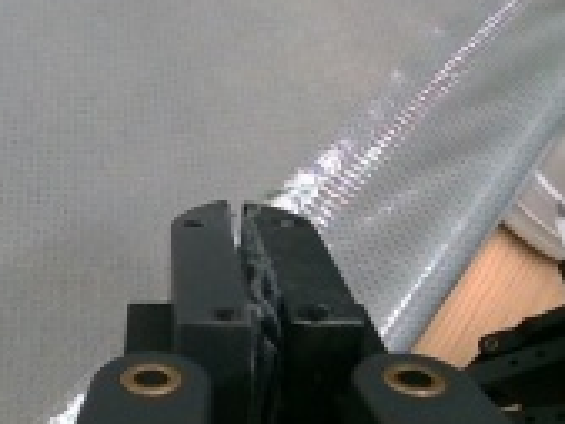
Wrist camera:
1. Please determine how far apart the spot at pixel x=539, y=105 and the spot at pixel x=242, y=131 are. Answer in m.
Estimated: 0.066 m.
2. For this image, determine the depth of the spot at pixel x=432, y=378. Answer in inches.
2.9 in from the camera.
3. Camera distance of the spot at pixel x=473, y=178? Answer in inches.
I'd say 5.9 in.
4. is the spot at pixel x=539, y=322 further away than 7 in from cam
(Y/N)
Y
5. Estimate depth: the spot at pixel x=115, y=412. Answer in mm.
66 mm or so.
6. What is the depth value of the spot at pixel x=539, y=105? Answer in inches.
Close to 6.7 in.
